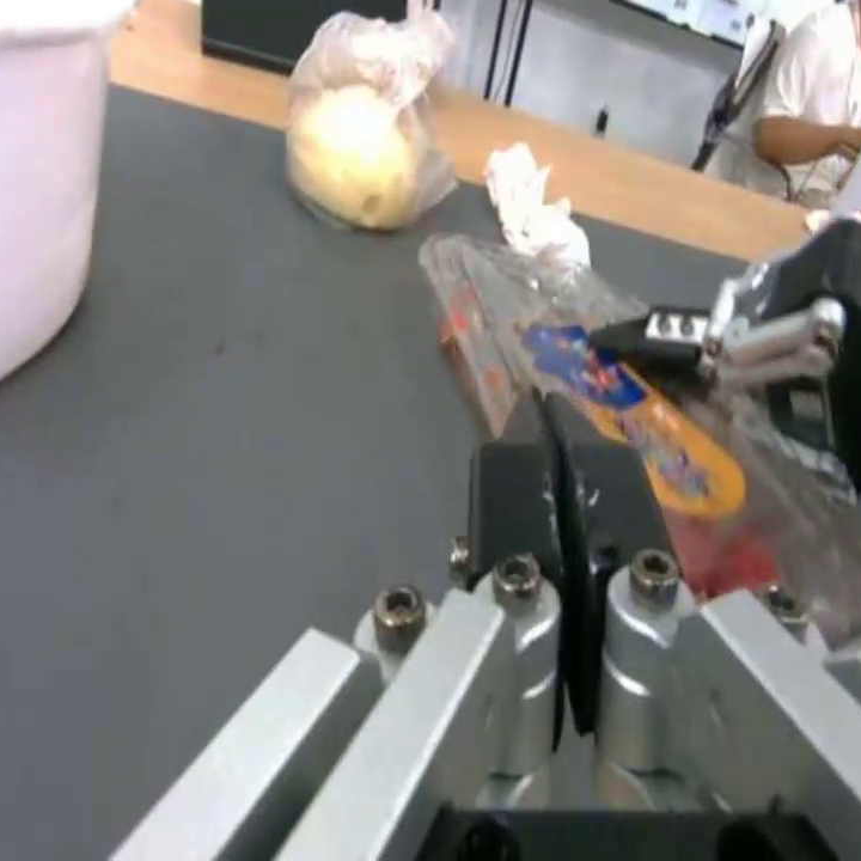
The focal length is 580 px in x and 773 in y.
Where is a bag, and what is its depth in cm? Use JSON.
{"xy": [364, 163], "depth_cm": 32.7}
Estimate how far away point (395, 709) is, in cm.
7.0
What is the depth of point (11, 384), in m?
0.197
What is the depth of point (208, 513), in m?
0.187
